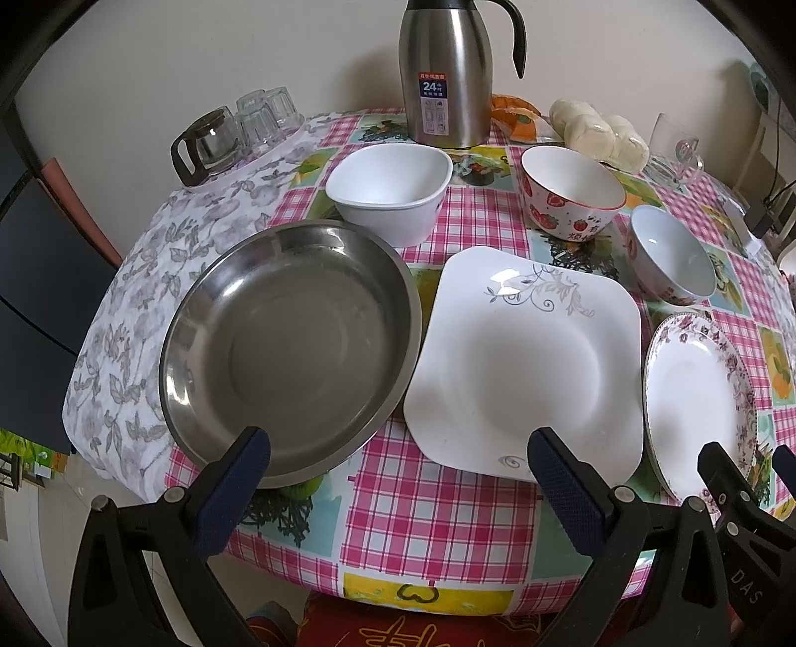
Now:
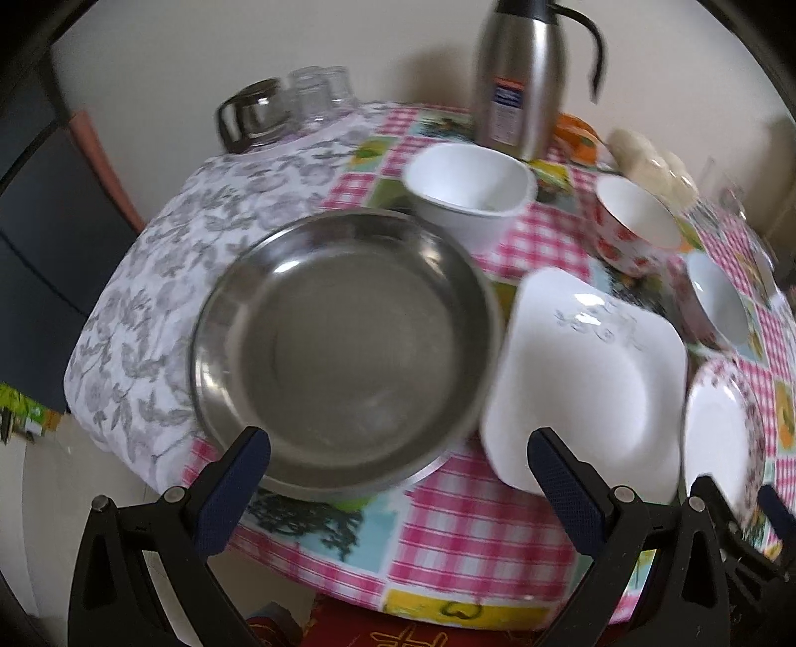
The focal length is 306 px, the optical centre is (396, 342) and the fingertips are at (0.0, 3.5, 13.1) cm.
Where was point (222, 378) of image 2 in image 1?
[188, 393]
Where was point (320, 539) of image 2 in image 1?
[277, 527]
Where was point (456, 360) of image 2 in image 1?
[386, 350]
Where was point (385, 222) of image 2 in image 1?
[315, 231]
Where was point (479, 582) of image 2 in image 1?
[431, 564]
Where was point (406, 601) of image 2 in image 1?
[362, 585]
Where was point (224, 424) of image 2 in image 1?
[192, 433]
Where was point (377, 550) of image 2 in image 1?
[327, 534]
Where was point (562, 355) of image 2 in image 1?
[500, 331]
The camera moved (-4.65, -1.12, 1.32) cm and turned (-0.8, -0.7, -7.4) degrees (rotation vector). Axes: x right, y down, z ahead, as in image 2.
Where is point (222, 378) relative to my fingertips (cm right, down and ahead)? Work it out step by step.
Match in image 1: (188, 393)
Lens distortion: too large to triangulate
Depth by eye ≈ 20.8 cm
Right of the camera ≈ -13.5 cm
Down from the camera ≈ 2.8 cm
Offset = (right, down, depth) − fingertips = (-13.5, 2.8, 20.8) − (0.0, 3.5, 13.1) = (-13.5, -0.7, 7.7) cm
Between the fingers? no
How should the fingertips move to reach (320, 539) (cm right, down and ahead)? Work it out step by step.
Match in image 1: (277, 527)
Lens distortion: too large to triangulate
Depth by eye ≈ 16.1 cm
Right of the camera ≈ -4.9 cm
Down from the camera ≈ 12.5 cm
Offset = (right, down, depth) − fingertips = (-4.9, 12.5, 16.1) − (0.0, 3.5, 13.1) = (-4.9, 9.0, 3.0) cm
Between the fingers? no
